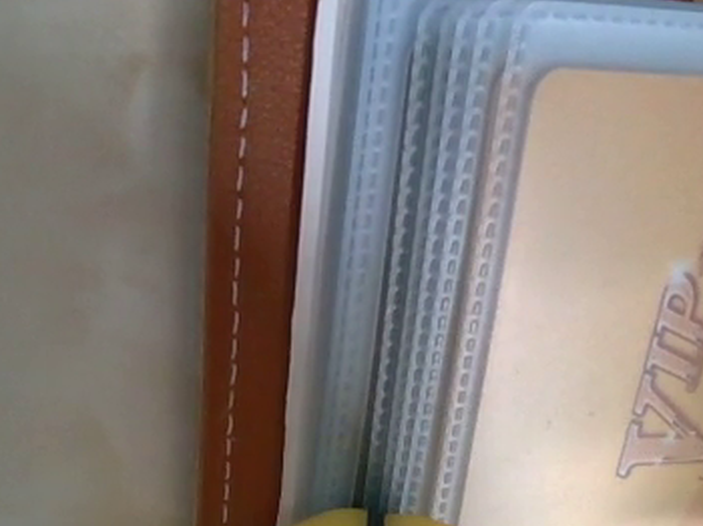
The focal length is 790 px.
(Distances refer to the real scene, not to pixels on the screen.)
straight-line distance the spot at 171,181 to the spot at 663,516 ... 78 millimetres
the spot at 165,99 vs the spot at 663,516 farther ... the spot at 663,516
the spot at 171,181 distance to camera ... 80 millimetres
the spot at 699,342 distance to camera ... 96 millimetres
